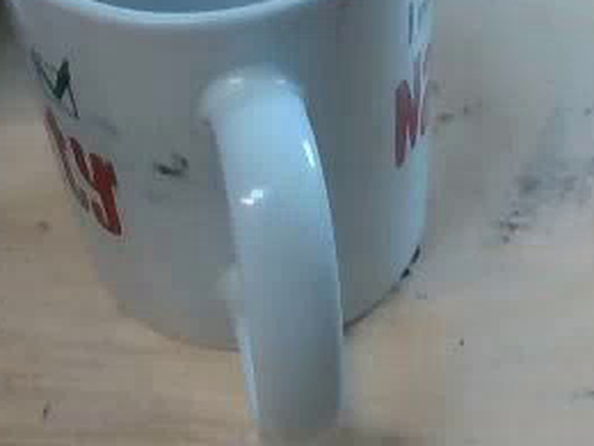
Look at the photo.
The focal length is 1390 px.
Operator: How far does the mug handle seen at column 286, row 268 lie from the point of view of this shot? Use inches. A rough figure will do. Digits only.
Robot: 9
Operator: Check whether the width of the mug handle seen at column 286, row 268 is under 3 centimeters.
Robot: Yes
